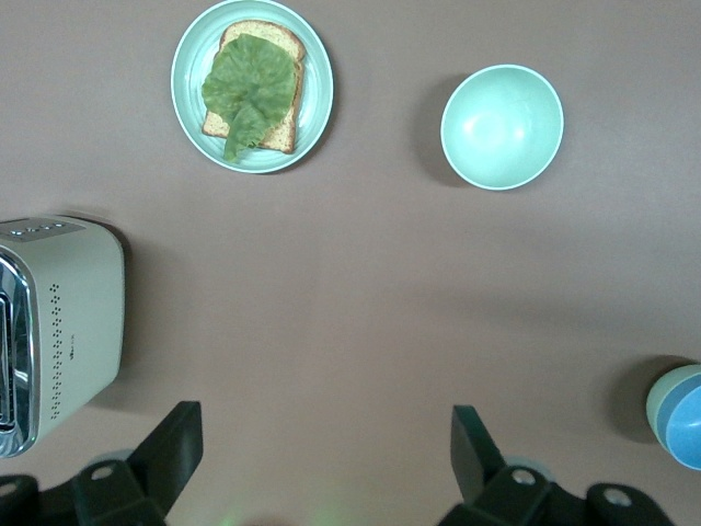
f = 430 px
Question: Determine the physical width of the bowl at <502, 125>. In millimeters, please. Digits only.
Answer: 133

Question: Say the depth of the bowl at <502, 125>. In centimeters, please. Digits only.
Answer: 51.3

